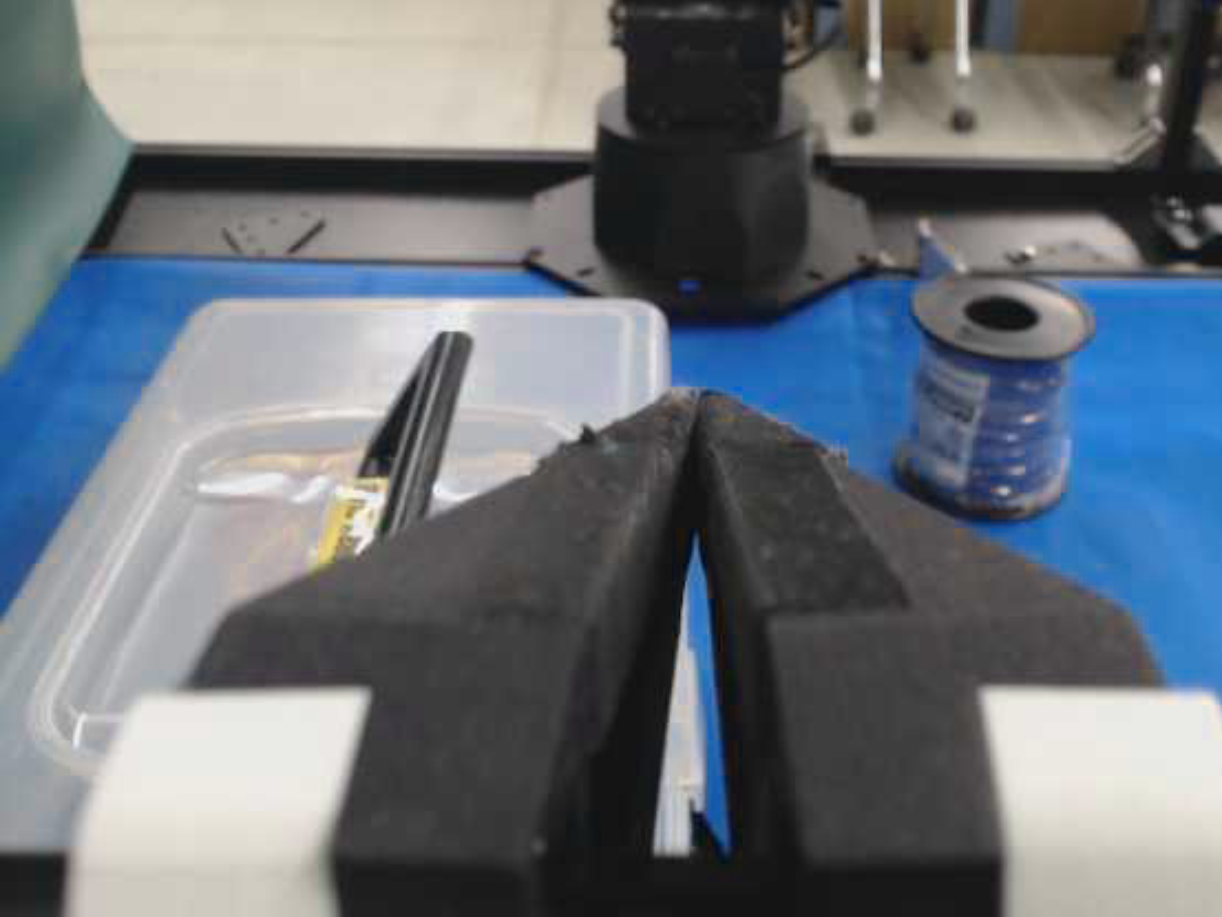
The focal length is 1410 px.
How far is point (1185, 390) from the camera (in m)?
0.708
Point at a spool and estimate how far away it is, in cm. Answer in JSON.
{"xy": [995, 394], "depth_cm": 58.8}
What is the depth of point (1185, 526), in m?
0.113
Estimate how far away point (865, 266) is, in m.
0.799
